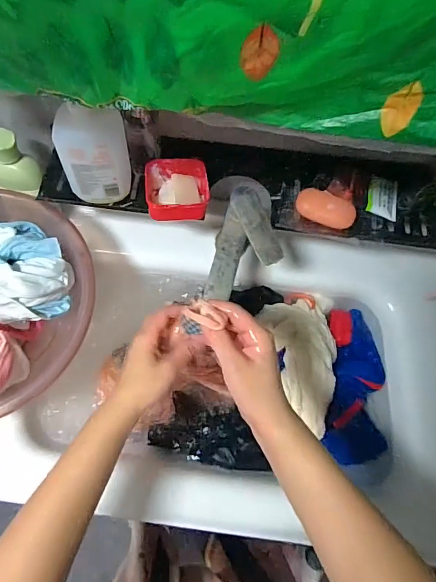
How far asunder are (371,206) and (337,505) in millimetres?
394

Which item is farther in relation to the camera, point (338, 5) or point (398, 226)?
point (398, 226)

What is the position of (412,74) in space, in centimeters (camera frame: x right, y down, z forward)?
(13.4, -15.1, 26.8)

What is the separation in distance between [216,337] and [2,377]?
305mm

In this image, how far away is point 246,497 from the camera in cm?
59.3

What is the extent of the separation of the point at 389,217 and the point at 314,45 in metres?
0.403

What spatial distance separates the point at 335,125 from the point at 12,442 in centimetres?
65.5

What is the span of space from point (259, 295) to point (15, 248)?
1.412ft

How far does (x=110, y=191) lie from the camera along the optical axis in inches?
20.30

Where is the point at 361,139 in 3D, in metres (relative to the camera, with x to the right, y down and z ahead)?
(0.120, -0.130, 0.328)

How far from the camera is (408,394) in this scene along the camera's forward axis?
2.227ft

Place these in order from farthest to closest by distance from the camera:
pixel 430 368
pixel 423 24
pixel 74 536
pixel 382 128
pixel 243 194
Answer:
pixel 430 368
pixel 243 194
pixel 74 536
pixel 382 128
pixel 423 24

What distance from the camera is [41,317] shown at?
565 mm

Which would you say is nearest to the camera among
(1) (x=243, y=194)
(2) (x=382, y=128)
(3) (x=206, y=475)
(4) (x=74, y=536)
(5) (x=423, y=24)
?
(5) (x=423, y=24)

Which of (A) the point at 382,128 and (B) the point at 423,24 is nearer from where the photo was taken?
(B) the point at 423,24

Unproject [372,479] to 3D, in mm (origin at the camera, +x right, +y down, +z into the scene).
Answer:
(232, 281, 650)

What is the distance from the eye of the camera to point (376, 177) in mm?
586

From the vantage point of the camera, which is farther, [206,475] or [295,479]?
[206,475]

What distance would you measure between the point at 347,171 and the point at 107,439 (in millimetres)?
473

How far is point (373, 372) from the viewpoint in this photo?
0.680m

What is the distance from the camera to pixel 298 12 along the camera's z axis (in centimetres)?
20.2

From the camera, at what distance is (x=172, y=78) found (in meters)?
0.250

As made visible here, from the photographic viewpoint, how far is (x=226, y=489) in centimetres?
59.7
